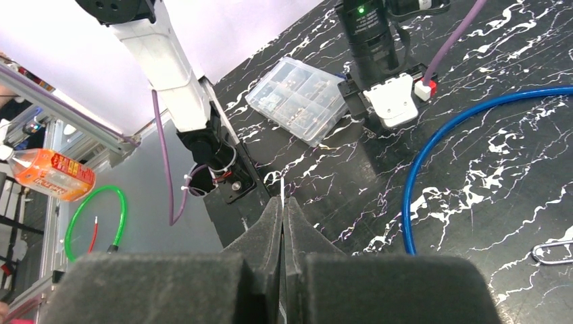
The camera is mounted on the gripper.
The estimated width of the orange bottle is 10.5 centimeters.
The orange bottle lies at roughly 69.1 centimeters from the camera.
